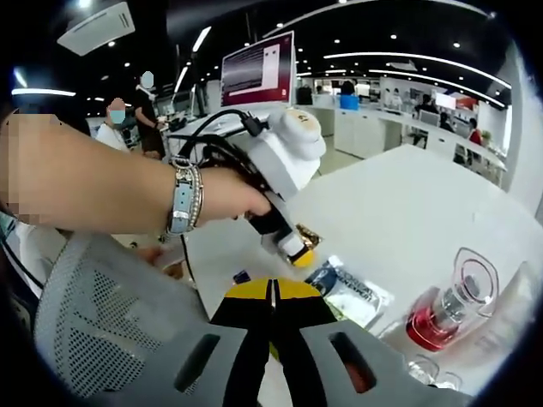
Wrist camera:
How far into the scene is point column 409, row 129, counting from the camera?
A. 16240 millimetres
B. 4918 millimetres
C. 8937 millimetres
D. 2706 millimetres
D. 2706 millimetres
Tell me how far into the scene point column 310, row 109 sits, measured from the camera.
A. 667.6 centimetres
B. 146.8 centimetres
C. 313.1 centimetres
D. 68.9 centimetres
C. 313.1 centimetres
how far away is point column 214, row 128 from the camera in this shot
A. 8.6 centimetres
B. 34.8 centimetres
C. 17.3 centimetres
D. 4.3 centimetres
B. 34.8 centimetres
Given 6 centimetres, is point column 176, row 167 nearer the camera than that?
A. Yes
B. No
B. No
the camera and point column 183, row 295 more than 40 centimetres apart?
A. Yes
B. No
B. No
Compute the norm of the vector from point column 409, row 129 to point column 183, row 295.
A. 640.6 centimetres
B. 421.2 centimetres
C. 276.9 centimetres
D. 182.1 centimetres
B. 421.2 centimetres
